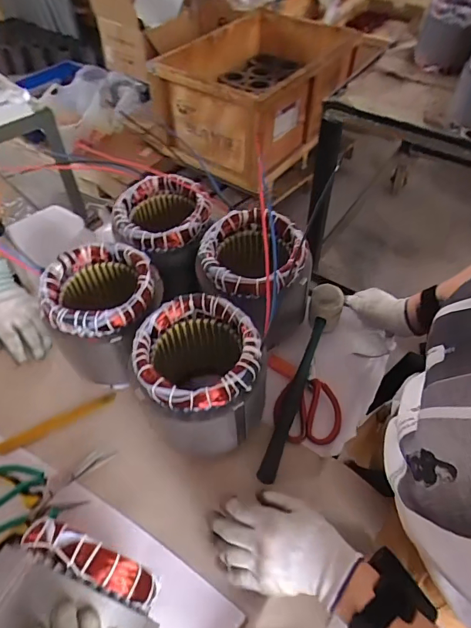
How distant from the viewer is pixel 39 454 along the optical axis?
1.799ft

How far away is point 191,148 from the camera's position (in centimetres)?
231.0

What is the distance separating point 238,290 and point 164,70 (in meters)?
2.262

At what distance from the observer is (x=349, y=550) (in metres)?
0.406

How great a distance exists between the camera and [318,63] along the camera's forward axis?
229.9cm

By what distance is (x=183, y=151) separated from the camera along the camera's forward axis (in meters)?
2.333

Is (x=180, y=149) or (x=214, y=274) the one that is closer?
(x=214, y=274)

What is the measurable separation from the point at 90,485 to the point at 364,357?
1.352 ft

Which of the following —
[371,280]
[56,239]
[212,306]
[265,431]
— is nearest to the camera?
[212,306]

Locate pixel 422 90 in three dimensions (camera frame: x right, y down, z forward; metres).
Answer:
(0.595, -0.713, 1.335)

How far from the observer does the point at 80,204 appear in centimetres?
139.7

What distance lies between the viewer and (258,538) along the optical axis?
421mm

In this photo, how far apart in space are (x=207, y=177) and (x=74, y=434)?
2129mm

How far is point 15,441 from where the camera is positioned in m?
0.562

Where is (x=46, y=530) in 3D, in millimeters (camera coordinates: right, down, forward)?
(-167, 191, 370)

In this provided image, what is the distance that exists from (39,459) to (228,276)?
0.339 metres

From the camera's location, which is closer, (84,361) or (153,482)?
(153,482)

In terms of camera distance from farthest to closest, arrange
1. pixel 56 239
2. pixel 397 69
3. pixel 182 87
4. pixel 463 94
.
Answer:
pixel 182 87
pixel 397 69
pixel 463 94
pixel 56 239

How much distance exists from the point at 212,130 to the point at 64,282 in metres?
1.945

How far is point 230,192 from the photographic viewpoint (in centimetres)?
257.3

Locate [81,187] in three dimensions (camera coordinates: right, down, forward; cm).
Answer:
(-93.3, -76.6, 253.9)

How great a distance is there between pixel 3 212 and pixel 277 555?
84.64 inches

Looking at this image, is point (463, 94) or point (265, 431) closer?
point (265, 431)
